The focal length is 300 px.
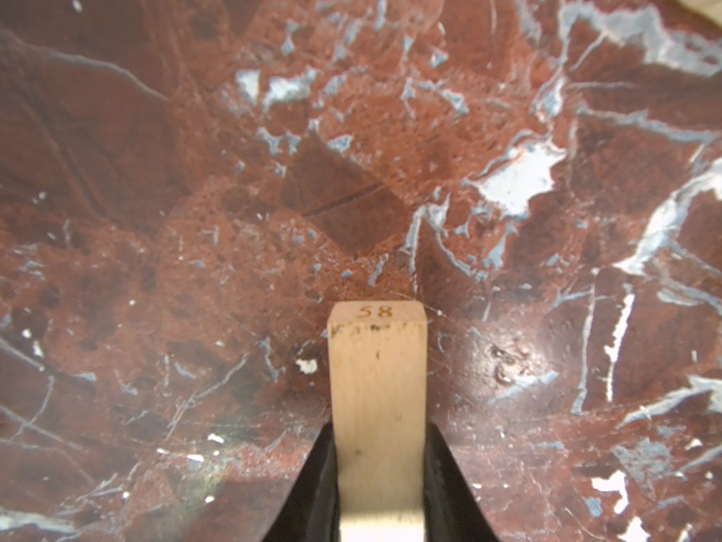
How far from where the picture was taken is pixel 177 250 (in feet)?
0.298

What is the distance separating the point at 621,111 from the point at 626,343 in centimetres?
5.9

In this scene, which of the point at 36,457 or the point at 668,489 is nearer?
the point at 668,489

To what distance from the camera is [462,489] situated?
0.066m

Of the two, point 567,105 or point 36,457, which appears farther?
point 36,457

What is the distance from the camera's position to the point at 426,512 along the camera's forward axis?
84 mm

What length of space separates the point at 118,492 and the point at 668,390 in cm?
18.9

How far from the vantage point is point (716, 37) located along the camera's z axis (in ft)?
0.204

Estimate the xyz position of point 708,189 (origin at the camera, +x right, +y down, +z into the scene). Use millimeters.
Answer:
(89, -19, 70)

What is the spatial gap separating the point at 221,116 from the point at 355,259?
4.8 centimetres

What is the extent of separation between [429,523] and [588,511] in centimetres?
6.4

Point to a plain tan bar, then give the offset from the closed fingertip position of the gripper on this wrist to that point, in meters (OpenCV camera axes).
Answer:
[377, 366], offset (-0.003, -0.028, -0.017)

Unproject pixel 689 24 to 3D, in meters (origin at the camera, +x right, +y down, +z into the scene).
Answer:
(0.075, -0.052, 0.062)

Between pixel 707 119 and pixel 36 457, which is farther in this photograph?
pixel 36 457

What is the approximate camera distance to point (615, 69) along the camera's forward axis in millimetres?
66

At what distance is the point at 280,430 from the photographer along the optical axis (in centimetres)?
10.3

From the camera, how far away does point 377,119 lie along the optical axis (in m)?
0.076

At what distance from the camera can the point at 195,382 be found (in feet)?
0.335
